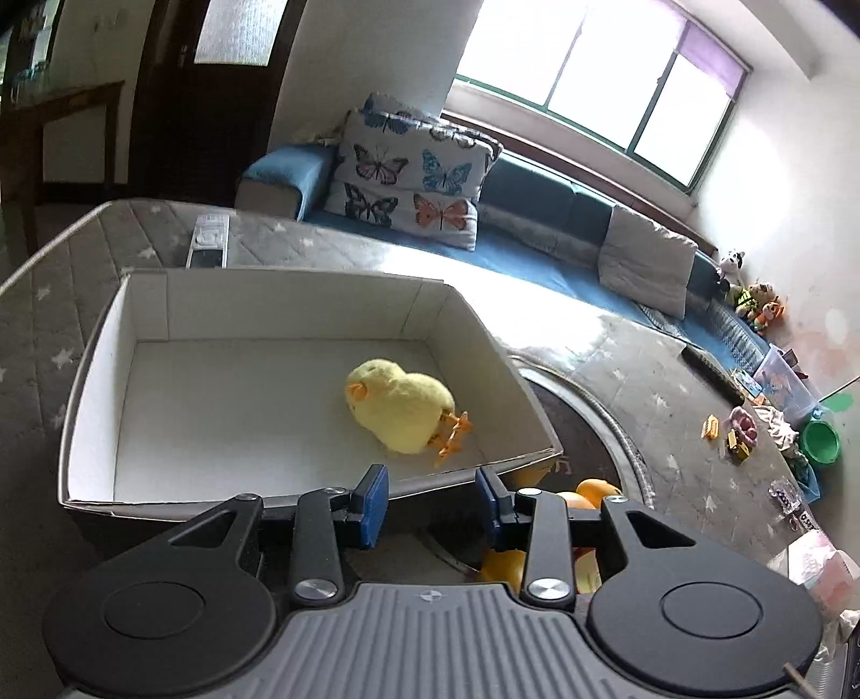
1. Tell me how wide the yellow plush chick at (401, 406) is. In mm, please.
54
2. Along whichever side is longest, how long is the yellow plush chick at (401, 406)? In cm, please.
8.3
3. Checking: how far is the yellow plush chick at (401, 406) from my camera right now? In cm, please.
25.3
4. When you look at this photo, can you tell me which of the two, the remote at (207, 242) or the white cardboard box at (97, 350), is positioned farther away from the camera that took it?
remote
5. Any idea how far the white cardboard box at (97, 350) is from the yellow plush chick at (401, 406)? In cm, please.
19.4
